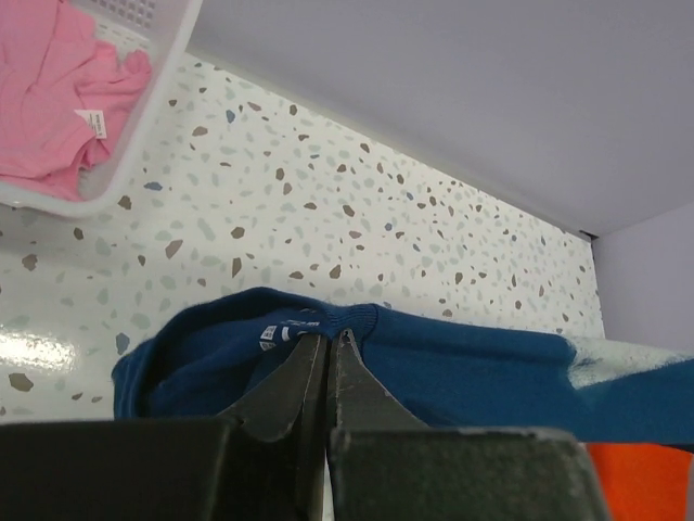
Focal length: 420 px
Compare the neck label at (268, 337) with the shirt at (455, 375): which one is closer to the camera? Answer: It's the neck label.
the depth at the basket at (54, 87)? A rough figure will do. Answer: The depth is 44 cm.
delta depth the spot at pixel (324, 73) vs the spot at pixel (27, 243)? A rough figure will do. Answer: Approximately 21 cm.
The spot at pixel (491, 47) is it farther from camera than the spot at pixel (331, 149)? Answer: no
So is the spot at pixel (265, 129) further from the camera than 130 cm, would you say? Answer: no
the spot at pixel (472, 183) further from lens than the spot at pixel (608, 248) Answer: no
